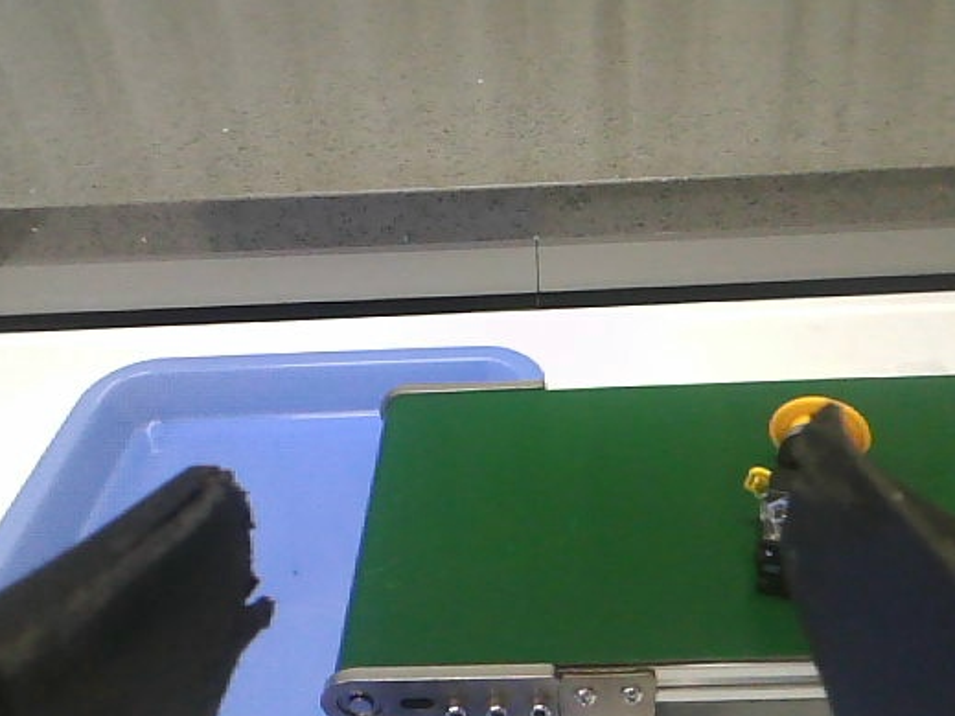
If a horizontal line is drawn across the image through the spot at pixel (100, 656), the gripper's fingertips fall above it.
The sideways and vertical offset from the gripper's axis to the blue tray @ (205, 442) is 170 mm to the left and 177 mm down.
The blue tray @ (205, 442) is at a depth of 514 mm.
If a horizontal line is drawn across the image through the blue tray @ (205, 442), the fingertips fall below it.
